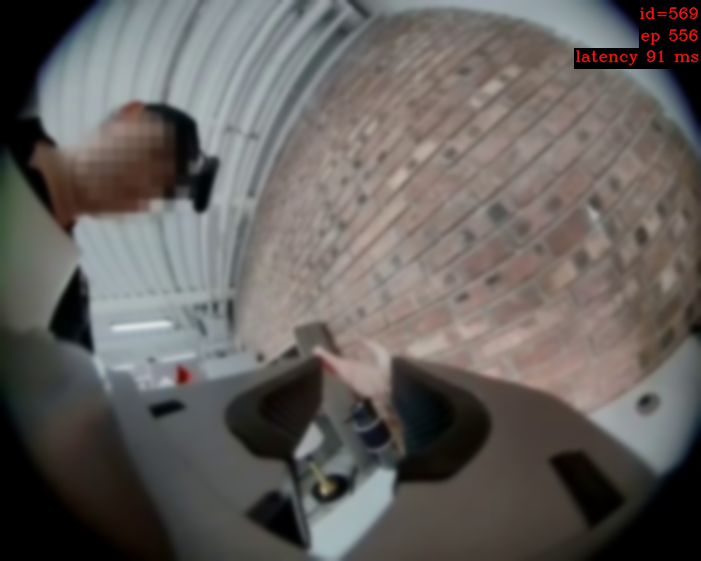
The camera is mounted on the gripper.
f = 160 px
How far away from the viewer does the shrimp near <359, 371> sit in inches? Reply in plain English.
Looks like 4.2 inches.
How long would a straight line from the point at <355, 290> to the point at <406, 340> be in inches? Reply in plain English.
Roughly 8.8 inches.
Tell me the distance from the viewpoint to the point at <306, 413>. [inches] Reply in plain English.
Estimated at 2.8 inches.
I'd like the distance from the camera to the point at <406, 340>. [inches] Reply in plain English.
About 16.8 inches.
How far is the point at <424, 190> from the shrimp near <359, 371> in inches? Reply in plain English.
~16.5 inches
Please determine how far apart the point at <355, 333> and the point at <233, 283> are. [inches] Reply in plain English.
Just about 99.1 inches.
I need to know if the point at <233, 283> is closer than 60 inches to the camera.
no
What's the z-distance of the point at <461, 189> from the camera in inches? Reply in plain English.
The point at <461, 189> sits about 11.9 inches away.
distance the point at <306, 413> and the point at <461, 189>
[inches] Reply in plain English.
About 17.5 inches.
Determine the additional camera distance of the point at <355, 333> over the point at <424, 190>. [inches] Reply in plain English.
The point at <355, 333> is farther by 7.8 inches.
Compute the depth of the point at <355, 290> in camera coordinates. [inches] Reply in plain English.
21.4 inches.
